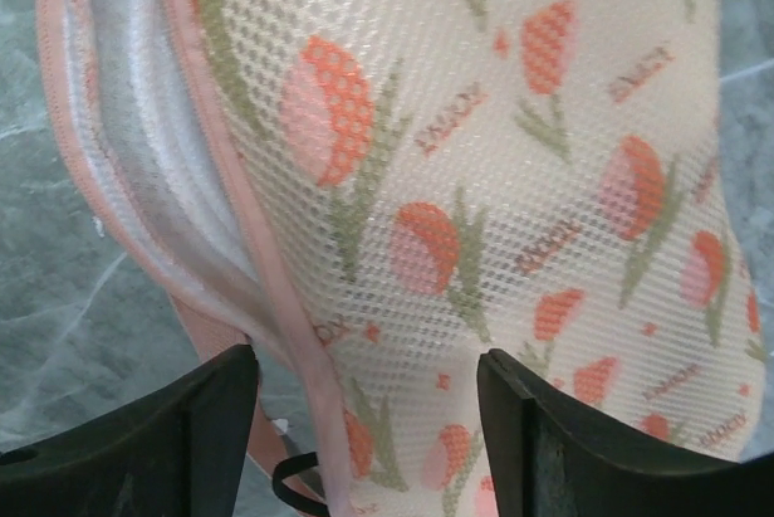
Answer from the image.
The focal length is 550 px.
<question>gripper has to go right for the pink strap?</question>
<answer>No</answer>
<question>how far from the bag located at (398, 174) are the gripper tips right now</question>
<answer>5.1cm</answer>
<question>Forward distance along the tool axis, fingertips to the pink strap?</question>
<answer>2.8cm</answer>
